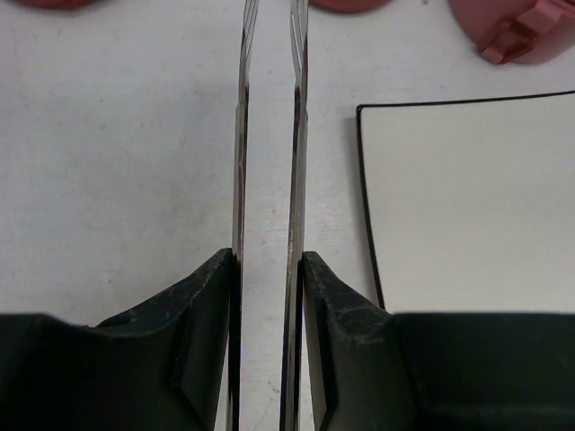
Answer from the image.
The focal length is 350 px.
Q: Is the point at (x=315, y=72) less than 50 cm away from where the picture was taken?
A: yes
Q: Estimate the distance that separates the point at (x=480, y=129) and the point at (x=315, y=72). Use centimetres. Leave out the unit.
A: 14.8
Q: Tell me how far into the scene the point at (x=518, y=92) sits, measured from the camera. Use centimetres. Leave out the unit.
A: 32.2
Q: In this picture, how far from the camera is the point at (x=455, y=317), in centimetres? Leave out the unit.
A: 3.4
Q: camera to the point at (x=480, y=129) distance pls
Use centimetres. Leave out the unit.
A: 29.7
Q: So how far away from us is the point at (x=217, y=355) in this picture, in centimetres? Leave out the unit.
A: 11.7
